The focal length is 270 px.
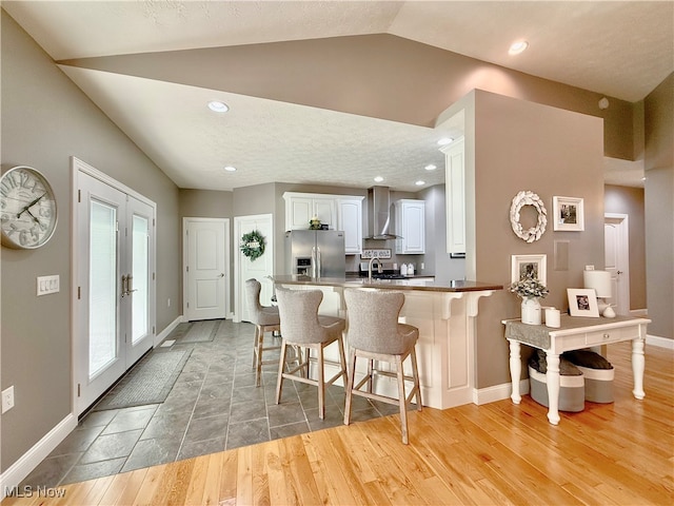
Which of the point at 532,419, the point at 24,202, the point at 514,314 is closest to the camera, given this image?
the point at 24,202

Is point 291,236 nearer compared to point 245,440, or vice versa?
point 245,440

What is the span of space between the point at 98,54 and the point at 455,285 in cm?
326

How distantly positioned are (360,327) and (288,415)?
3.26 feet

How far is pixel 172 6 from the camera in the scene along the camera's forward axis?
1.84m

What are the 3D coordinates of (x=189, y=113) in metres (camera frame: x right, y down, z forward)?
(-1.45, -1.37, 2.69)

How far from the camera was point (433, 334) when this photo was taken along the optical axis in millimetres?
2367

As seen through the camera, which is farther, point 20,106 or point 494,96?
point 494,96

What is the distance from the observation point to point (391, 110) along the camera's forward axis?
2863mm

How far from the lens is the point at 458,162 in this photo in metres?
2.96

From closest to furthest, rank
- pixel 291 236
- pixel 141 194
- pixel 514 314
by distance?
1. pixel 514 314
2. pixel 141 194
3. pixel 291 236

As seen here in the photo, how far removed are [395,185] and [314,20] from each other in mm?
3504

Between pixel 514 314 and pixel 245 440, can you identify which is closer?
pixel 245 440

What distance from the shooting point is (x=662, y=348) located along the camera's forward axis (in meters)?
3.83

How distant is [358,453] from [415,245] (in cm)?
455

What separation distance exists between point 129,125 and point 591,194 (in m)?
4.94

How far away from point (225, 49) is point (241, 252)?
146 inches

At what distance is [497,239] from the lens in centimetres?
252

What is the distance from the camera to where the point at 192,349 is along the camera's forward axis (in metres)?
3.90

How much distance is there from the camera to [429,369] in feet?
7.85

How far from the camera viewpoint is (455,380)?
2404 mm

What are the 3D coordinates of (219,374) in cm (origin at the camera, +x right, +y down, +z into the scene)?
(-130, 135, 305)

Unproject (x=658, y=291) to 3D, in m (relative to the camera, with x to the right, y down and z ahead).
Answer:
(4.62, 0.55, 3.95)
